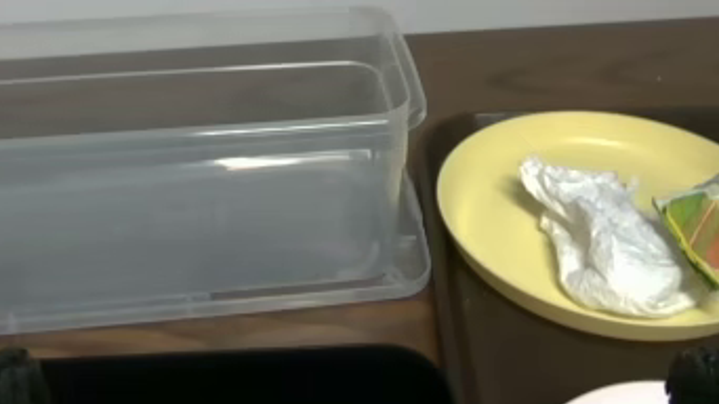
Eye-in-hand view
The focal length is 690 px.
Operator: Is the yellow plate at pixel x=627, y=144 within the 0.93 m mark from the gripper's fingertips when measured in a straight line? Answer in JSON.
Robot: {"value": true}
Operator: Tell me whether the yellow plate at pixel x=627, y=144 needs to go down or up in the image to reach the black tray at pixel x=509, y=386. Answer in JSON.
Robot: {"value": "down"}
Operator: to bring the black tray at pixel x=509, y=386 to the yellow plate at pixel x=627, y=144, closer to camera or farther from camera? Answer in JSON.
Robot: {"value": "farther"}
Operator: Where the black tray at pixel x=509, y=386 is the reference, is the yellow plate at pixel x=627, y=144 right or left of it in the photo? Answer in JSON.
Robot: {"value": "right"}
